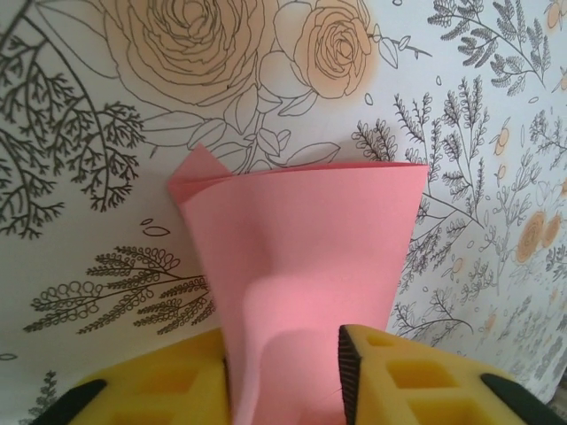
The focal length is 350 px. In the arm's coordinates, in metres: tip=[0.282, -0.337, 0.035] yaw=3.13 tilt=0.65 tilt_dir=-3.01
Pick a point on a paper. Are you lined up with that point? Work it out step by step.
Paper: pixel (302, 247)
Where the gripper would land if lowered vertically: (274, 322)
Error right in the image ≈ 0.012 m
Error up in the image ≈ 0.020 m
Image right, in the arm's axes = (cos(yaw), sin(yaw)) = (cos(3.13), sin(3.13)) = (-1.000, 0.012)
Image up, in the arm's axes = (-sin(yaw), cos(yaw)) = (-0.012, -1.000)
Move = error right × image right + error up × image up = 0.012 × (-1.000, 0.012) + 0.020 × (-0.012, -1.000) = (-0.012, -0.020) m
Target = tip + move = (0.282, -0.337) + (-0.012, -0.020) = (0.270, -0.357) m
Distance to move = √((-0.012)² + (-0.020)²) = 0.023 m
Lined up (within 0.02 m)? 0.023 ≥ 0.02, so no
